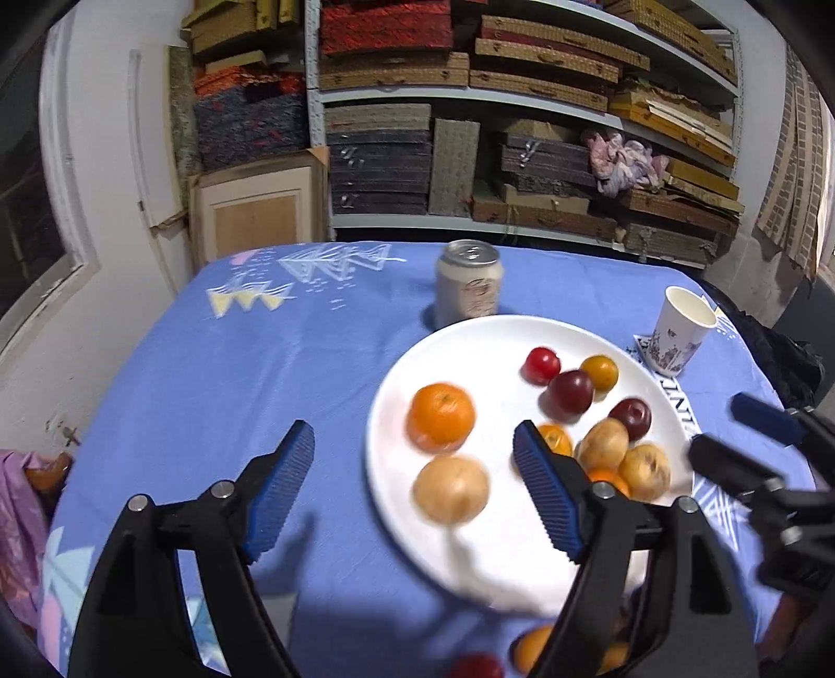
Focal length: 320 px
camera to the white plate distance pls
15.8 cm
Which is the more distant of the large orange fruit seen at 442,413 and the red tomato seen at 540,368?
the red tomato
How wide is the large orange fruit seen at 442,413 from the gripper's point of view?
4.4 cm
